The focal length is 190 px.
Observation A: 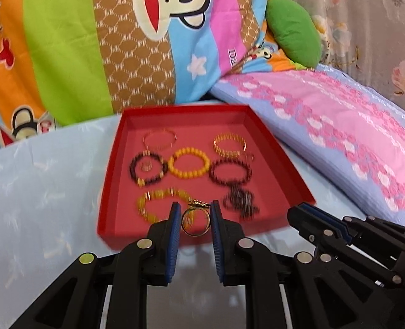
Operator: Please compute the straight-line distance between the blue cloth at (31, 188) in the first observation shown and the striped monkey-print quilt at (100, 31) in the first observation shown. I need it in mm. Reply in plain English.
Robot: Estimated: 304 mm.
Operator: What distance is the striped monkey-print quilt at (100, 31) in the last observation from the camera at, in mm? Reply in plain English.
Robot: Estimated at 252 mm.
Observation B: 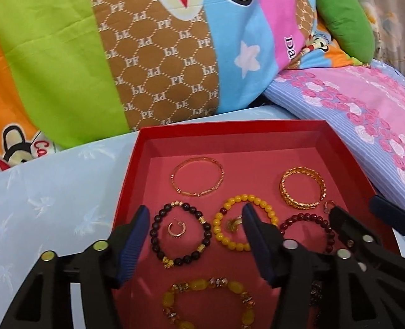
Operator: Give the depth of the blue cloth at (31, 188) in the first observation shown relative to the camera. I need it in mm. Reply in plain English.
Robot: Looks like 228 mm.
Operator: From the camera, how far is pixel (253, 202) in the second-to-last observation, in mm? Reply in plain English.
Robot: It's roughly 253 mm from the lens.
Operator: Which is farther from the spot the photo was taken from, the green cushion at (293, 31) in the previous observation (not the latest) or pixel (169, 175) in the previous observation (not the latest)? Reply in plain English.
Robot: Looks like the green cushion at (293, 31) in the previous observation (not the latest).
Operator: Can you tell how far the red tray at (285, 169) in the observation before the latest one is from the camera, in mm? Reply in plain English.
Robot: Around 257 mm.
